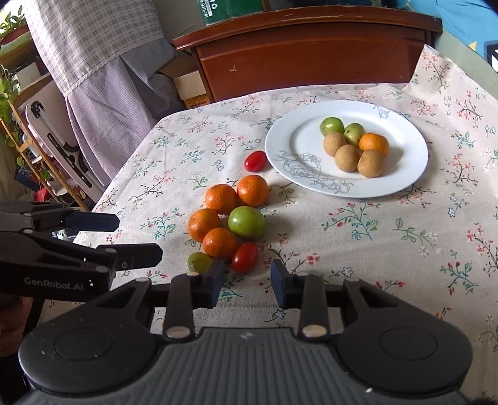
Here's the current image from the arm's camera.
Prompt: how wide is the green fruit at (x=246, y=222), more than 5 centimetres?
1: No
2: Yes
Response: 1

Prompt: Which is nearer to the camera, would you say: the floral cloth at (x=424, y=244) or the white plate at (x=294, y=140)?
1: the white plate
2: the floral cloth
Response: 2

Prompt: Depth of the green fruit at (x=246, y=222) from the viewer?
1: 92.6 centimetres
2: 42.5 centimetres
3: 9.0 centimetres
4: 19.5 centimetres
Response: 4

